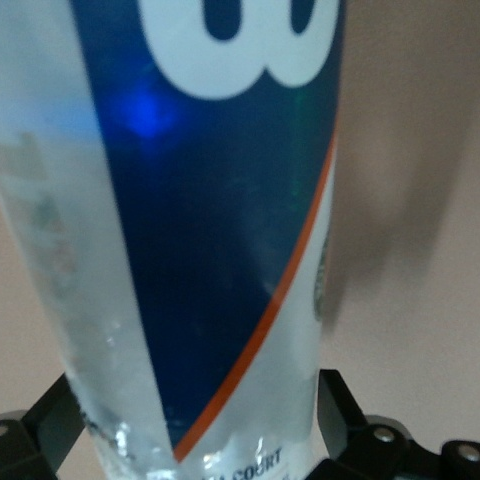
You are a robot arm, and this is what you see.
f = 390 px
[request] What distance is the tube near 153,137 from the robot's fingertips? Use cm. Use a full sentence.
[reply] The tube near 153,137 is located 13.5 cm from the end effector's fingertips.
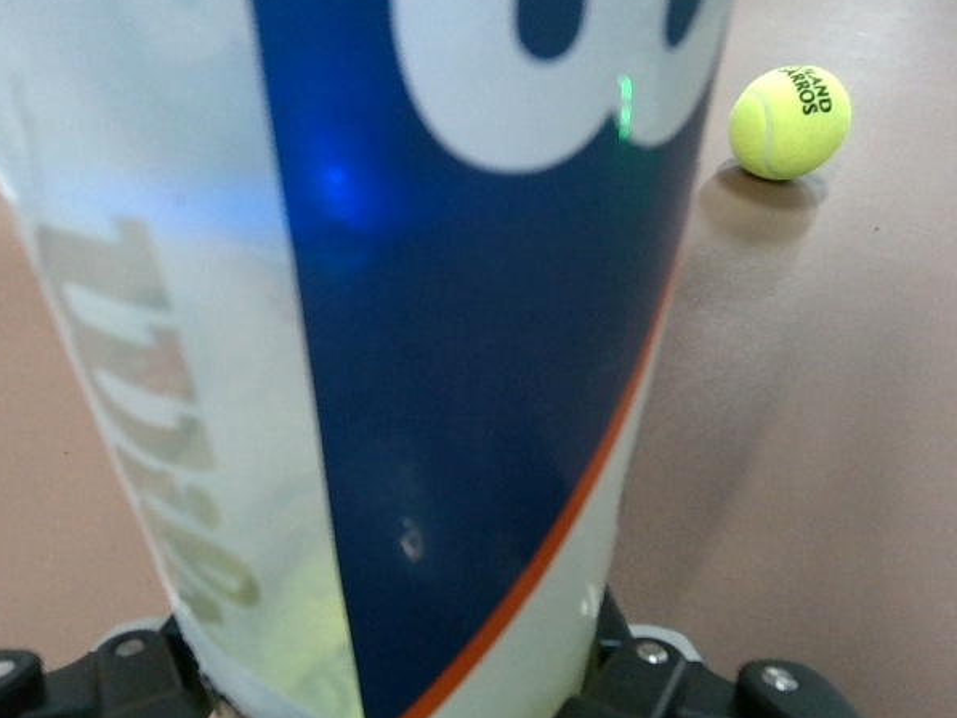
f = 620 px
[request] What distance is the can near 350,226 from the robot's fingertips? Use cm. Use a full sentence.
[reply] The can near 350,226 is located 13.3 cm from the end effector's fingertips.
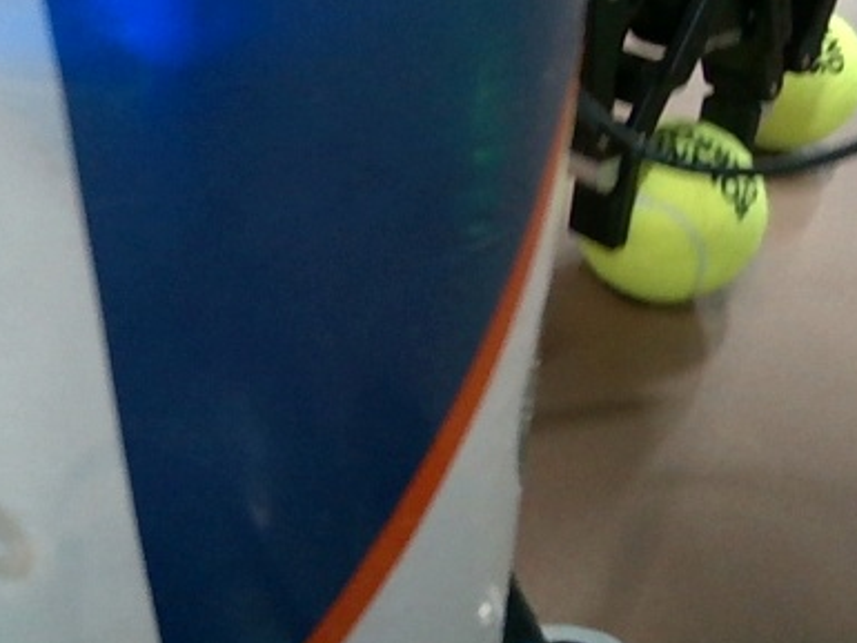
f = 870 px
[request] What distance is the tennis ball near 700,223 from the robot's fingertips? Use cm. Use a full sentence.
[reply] The tennis ball near 700,223 is located 21.5 cm from the end effector's fingertips.
